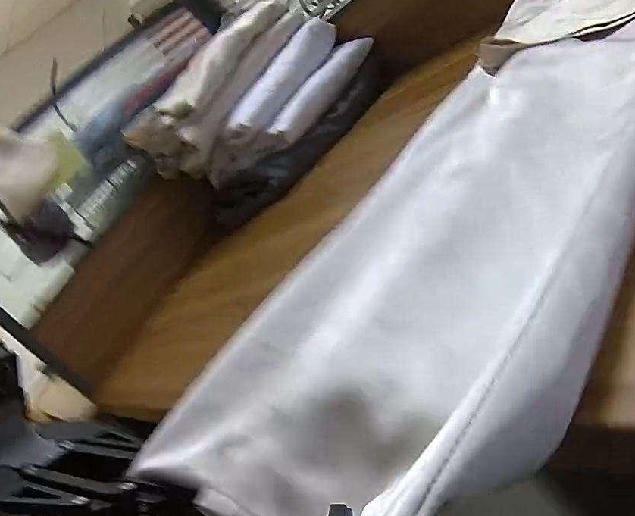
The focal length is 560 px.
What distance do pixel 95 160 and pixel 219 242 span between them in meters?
0.227

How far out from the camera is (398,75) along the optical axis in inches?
31.76

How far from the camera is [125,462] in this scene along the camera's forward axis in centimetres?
33.6

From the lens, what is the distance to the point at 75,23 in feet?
12.969

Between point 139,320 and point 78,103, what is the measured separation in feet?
1.126

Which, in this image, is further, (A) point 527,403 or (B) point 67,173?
(B) point 67,173

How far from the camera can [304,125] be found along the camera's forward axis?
2.397 ft

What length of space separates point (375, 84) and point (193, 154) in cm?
27.3

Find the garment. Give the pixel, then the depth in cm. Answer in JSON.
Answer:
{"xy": [480, 276], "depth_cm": 21.0}

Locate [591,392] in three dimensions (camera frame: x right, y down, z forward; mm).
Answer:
(84, 38, 155)

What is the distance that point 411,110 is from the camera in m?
0.601

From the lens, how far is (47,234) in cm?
72.1

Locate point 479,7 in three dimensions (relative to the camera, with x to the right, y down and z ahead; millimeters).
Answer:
(189, -321, 636)

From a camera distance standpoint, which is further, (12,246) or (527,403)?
(12,246)

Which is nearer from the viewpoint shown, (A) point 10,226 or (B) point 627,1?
(B) point 627,1

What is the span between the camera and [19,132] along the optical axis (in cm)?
72.7

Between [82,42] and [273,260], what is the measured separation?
168.11 inches

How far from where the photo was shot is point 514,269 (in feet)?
0.656
